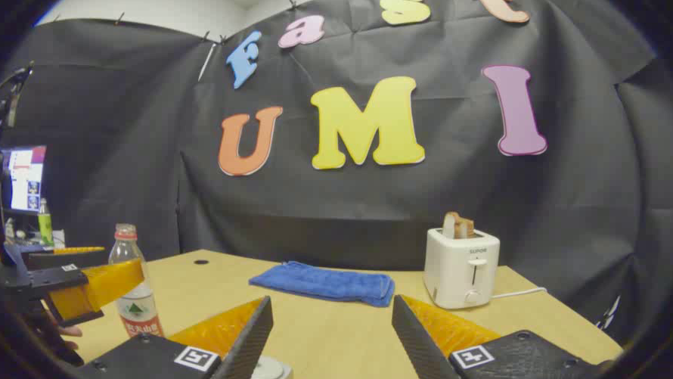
The range from the camera to point (193, 259) is 0.734 metres.
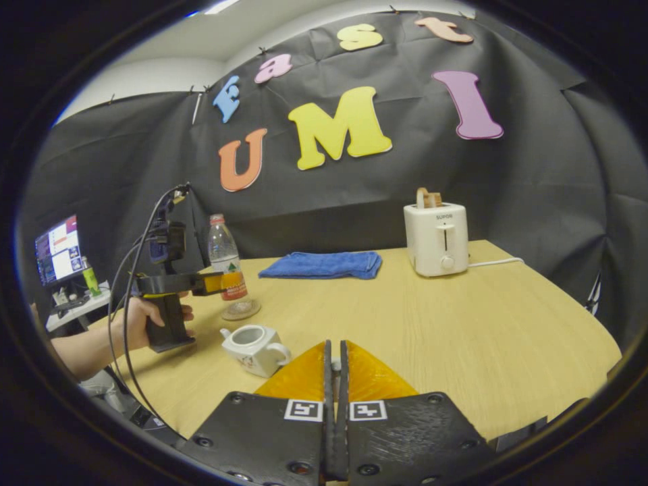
The range from the camera to the white teapot at (254, 347) is 0.203 metres.
